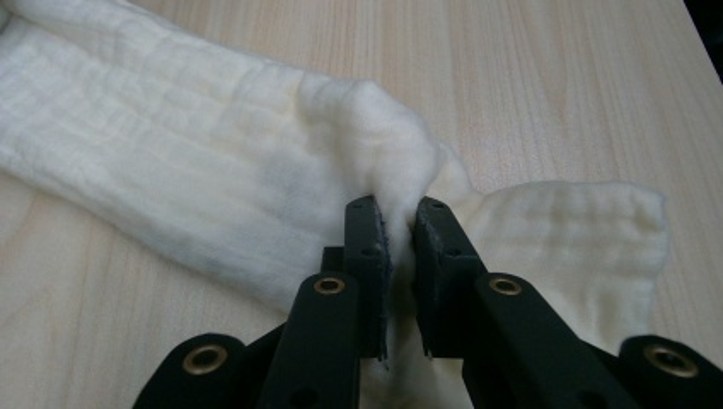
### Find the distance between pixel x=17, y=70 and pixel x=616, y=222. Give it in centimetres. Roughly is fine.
roughly 20 cm

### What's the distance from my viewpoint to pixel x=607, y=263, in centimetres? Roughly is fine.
9 cm, roughly.

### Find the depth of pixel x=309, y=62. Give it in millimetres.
Looks like 147 mm.

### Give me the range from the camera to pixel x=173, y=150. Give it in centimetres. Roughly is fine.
About 11 cm.

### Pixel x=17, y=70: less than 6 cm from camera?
nope

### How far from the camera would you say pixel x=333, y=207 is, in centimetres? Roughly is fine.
Close to 10 cm.

